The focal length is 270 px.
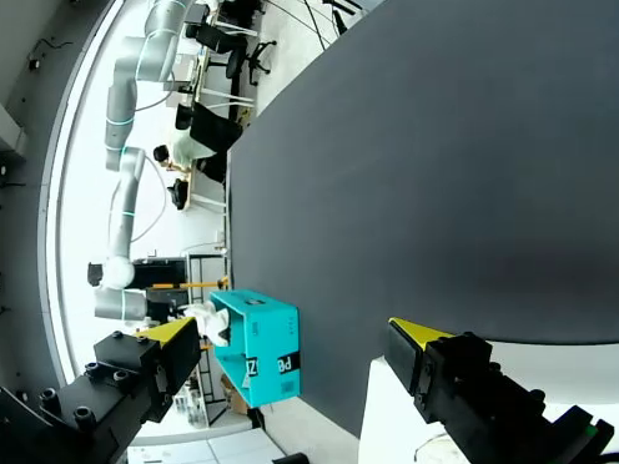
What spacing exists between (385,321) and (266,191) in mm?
601

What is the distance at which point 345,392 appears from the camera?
529 mm

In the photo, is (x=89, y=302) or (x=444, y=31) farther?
(x=89, y=302)

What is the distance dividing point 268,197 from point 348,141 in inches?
15.76

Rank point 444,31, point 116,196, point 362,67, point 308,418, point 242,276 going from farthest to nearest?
point 308,418
point 242,276
point 116,196
point 362,67
point 444,31

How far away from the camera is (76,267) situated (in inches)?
90.24

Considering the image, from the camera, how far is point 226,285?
8.865 feet

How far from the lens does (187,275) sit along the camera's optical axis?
107.01 inches

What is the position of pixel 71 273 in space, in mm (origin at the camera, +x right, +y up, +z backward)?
(-2929, -558, -2246)

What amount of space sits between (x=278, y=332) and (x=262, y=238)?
1.149 ft

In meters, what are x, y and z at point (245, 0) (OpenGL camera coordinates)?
(-0.955, 3.679, -2.886)

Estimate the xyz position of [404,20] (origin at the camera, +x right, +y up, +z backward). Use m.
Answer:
(0.199, 0.416, -0.373)

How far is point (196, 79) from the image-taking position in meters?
2.939

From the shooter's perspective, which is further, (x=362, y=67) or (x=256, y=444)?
(x=256, y=444)

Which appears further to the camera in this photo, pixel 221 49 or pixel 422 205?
pixel 221 49

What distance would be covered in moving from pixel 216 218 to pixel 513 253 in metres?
3.415

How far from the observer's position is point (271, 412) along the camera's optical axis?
266.6cm

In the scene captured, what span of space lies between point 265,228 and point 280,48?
2648 millimetres

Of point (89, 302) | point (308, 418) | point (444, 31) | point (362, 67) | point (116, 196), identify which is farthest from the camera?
point (89, 302)

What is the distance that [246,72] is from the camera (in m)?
3.304

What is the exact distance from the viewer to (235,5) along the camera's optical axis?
2911mm

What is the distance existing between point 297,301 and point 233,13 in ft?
15.054

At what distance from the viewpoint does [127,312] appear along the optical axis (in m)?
0.651
